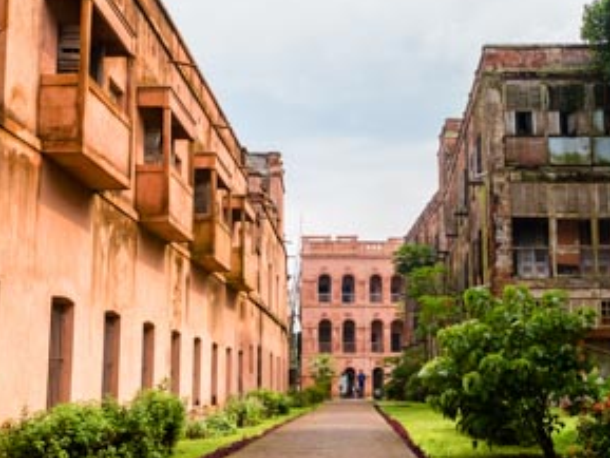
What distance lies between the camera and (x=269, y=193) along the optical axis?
32781mm

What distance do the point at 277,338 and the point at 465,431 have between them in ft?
76.4

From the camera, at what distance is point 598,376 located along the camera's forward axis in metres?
9.25

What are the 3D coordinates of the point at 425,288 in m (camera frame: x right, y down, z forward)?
(5.66, 2.84, 37.26)

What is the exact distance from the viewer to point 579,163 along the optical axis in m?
25.0

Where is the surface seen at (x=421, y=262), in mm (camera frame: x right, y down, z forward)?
(5740, 1738, 39195)

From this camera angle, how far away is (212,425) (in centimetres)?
1557

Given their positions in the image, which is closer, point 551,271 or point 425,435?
point 425,435

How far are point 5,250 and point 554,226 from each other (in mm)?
19126

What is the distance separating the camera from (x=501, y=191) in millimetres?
24904

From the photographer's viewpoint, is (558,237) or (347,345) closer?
(558,237)

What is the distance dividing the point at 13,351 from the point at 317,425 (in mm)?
10439

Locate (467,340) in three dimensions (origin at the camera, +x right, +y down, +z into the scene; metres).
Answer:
(2.04, 1.42, 9.91)

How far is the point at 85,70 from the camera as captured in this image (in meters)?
9.67

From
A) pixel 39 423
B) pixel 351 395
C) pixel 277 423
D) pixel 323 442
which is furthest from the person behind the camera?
pixel 351 395

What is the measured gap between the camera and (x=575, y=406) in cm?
873

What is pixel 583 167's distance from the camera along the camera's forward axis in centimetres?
2491

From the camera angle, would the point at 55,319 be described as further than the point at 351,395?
No

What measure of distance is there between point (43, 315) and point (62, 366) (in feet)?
3.83

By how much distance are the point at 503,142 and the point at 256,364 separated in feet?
35.9

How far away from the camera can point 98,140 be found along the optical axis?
33.2 ft

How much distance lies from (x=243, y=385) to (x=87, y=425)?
17.2 metres

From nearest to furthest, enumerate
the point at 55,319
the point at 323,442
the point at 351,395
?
the point at 55,319 → the point at 323,442 → the point at 351,395
